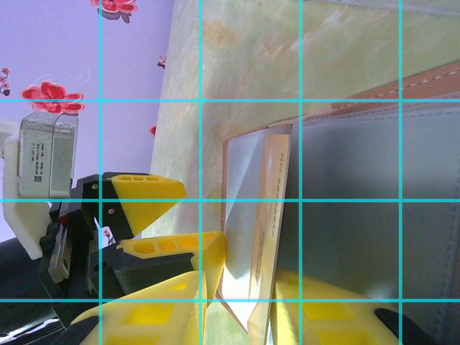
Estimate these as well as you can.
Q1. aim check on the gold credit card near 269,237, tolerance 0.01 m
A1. Nope.

